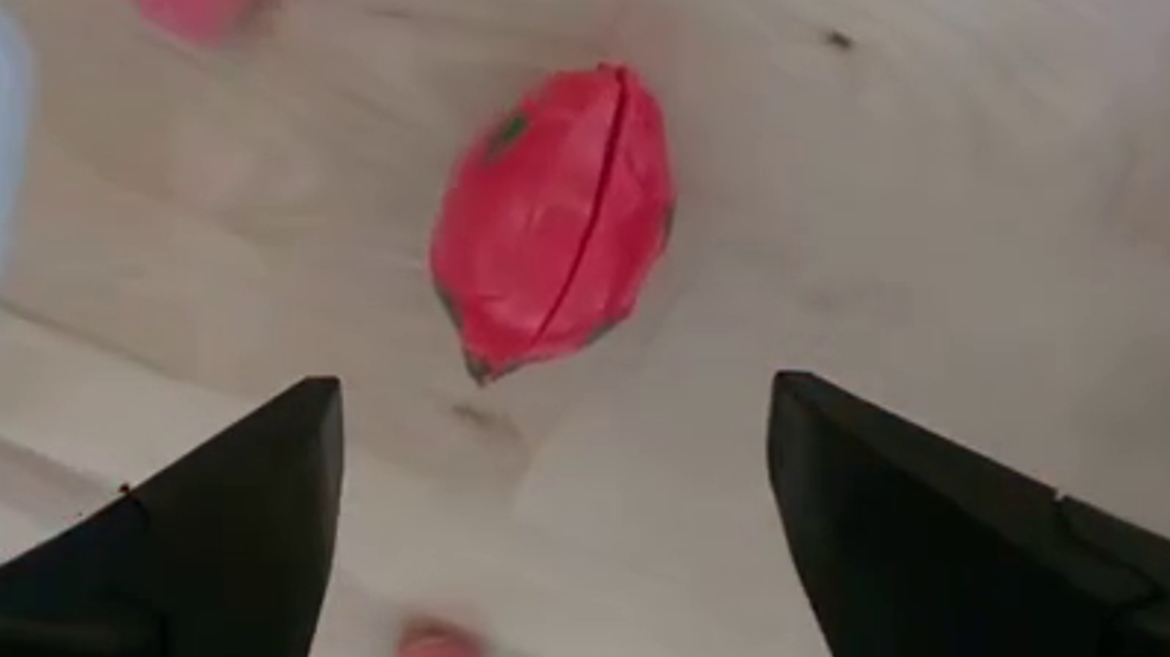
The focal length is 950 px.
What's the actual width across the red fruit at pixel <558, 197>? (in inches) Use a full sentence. The real-world width of the red fruit at pixel <558, 197> is close to 2.1 in.
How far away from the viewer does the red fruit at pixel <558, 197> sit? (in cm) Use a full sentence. The red fruit at pixel <558, 197> sits 18.8 cm from the camera.
